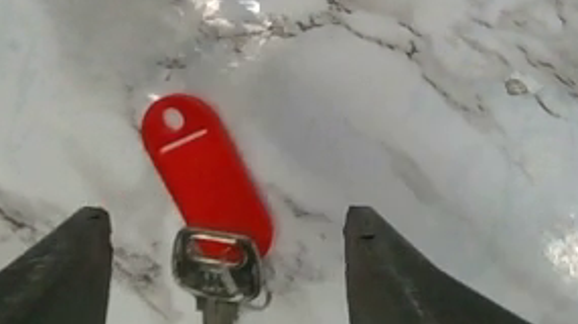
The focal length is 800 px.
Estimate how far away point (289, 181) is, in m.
0.199
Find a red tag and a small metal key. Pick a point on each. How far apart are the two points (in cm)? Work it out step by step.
Red tag: at (195, 156), depth ≈ 20.0 cm
Small metal key: at (213, 264), depth ≈ 20.6 cm
Difference across the image ≈ 2.8 cm
Depth difference = 20.6 − 20.0 = 0.6 cm
Straight-line distance = √(difference across the image² + depth difference²) = √(2.8² + 0.6²) = 2.9 cm
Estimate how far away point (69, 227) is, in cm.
13.3
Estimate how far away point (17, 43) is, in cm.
20.8
